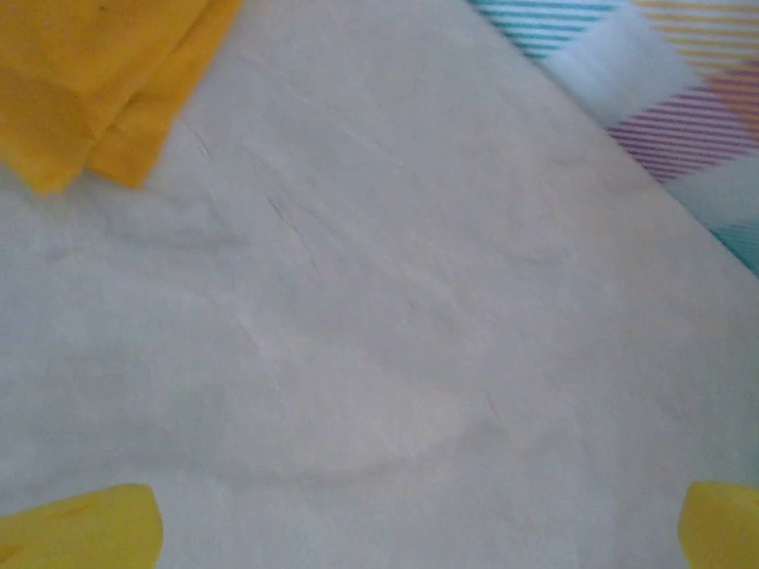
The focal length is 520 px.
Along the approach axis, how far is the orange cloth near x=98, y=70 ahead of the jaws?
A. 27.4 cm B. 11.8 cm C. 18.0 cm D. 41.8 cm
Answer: C
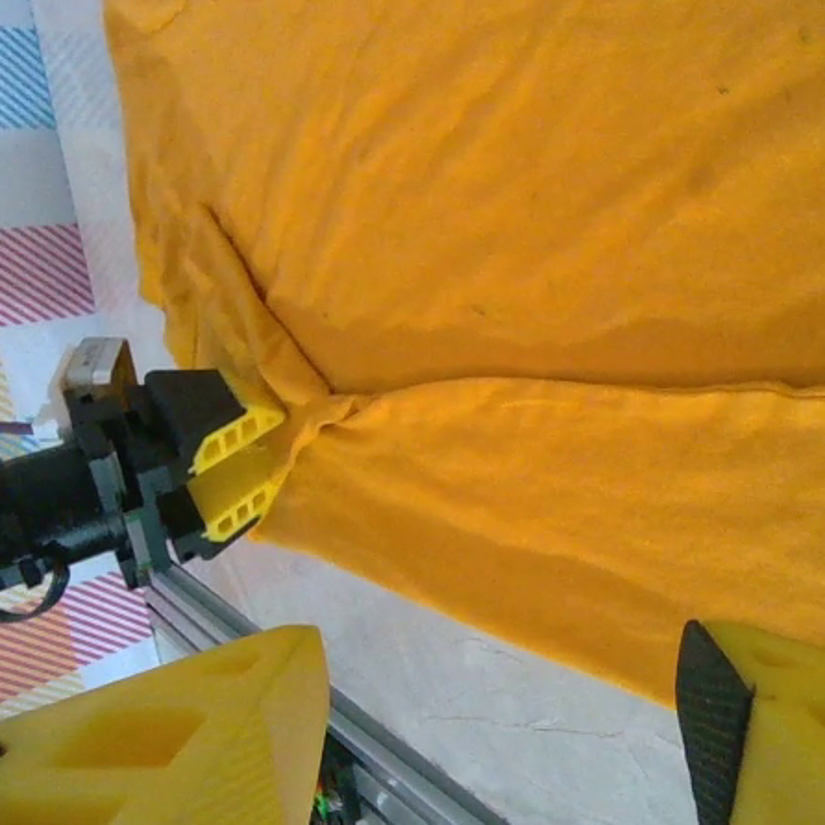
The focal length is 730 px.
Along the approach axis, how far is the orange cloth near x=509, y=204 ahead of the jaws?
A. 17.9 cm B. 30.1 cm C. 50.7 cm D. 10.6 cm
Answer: A
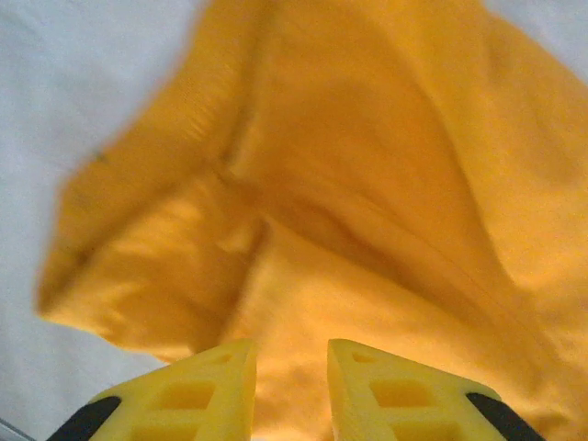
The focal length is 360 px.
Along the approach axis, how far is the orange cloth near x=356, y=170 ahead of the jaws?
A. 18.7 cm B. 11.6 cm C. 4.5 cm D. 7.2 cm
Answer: D
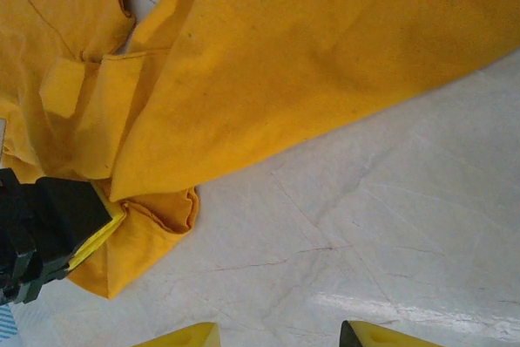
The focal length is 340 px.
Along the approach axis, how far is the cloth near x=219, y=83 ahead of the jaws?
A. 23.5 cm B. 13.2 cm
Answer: B
